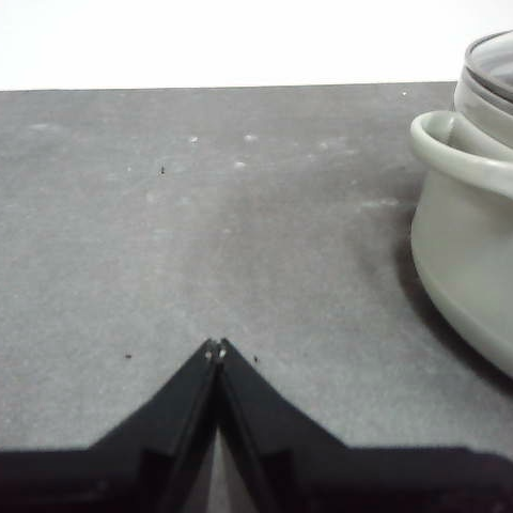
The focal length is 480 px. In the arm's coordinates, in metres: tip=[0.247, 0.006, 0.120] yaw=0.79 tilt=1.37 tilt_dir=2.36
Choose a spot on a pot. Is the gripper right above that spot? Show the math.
Pot: pixel (492, 214)
Where the gripper would land: below the picture
Offset right in the picture ≈ 0.123 m
Offset up in the picture ≈ 0.109 m
Picture right, in the arm's axes = (cos(yaw), sin(yaw)) = (cos(0.79), sin(0.79)) = (0.704, 0.710)
Picture up, in the arm's axes = (-sin(yaw), cos(yaw)) = (-0.710, 0.704)
Move = offset right · picture right + offset up · picture up = 0.123 · (0.704, 0.710) + 0.109 · (-0.710, 0.704) = (0.009, 0.164) m
Target = tip + move = (0.247, 0.006) + (0.009, 0.164) = (0.256, 0.170) m
Distance to move = √(0.009² + 0.164²) = 0.164 m
Lined up (within 0.02 m)? 0.164 ≥ 0.02, so no
